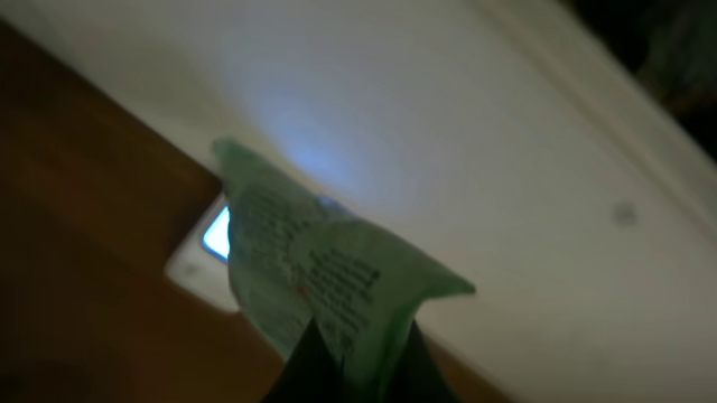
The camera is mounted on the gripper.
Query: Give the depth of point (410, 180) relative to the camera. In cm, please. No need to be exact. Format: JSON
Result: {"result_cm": 36}
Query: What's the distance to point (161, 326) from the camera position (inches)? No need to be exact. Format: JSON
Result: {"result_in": 15}
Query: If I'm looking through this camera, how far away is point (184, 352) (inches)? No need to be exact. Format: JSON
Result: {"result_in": 15}
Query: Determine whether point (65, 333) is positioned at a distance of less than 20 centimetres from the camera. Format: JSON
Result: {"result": false}
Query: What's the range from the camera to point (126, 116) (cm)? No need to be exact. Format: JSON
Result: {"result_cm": 46}
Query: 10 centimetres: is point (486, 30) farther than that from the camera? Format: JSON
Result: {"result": true}
